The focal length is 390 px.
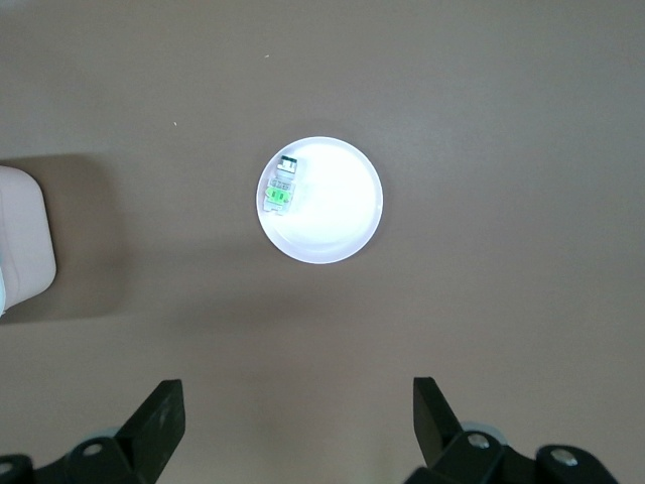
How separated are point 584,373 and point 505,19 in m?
0.548

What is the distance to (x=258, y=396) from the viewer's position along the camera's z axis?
2.089ft

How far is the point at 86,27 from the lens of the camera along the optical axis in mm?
562

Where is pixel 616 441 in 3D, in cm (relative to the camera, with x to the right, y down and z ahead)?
(47.2, 32.0, 62.6)

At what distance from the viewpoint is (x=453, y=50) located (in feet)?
1.803

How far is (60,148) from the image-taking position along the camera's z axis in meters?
0.589

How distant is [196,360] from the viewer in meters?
0.631

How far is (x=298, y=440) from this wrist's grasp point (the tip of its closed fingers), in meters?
0.552

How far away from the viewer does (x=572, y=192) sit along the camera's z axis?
0.572m

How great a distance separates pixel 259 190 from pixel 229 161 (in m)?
0.067

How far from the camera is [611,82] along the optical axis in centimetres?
54.8

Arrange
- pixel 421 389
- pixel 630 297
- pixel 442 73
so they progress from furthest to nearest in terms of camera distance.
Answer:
1. pixel 630 297
2. pixel 442 73
3. pixel 421 389

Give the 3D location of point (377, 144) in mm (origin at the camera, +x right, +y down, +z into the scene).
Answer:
(77, -145, 572)

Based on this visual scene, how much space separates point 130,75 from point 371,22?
1.176 feet

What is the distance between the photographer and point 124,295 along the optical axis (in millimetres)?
619

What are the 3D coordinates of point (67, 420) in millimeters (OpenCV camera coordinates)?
(-437, 301, 655)

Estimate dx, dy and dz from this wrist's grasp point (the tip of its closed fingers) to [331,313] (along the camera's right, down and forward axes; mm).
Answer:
(21, 49, 448)

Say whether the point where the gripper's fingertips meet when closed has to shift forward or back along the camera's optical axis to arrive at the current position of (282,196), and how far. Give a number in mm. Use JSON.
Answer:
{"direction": "forward", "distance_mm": 395}

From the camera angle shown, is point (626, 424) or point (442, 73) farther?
point (626, 424)

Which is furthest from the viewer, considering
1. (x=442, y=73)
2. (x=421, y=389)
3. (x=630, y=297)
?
(x=630, y=297)

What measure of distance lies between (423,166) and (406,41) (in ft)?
0.582

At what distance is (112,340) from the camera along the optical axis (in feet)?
2.072

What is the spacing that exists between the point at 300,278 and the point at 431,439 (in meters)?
0.487

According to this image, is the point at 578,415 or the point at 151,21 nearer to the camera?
the point at 151,21

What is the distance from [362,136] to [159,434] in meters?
0.508

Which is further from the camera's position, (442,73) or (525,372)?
(525,372)

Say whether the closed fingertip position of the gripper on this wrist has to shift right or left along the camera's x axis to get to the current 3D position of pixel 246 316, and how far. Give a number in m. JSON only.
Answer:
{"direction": "left", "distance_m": 0.113}
